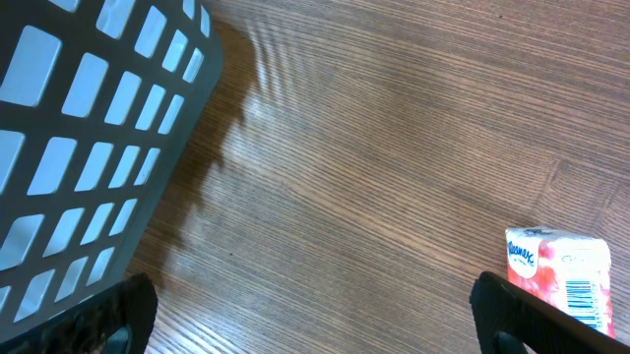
Is the separation between the small red-and-pink packet and the tool tip below 300 millimetres? Reply YES or NO.

YES

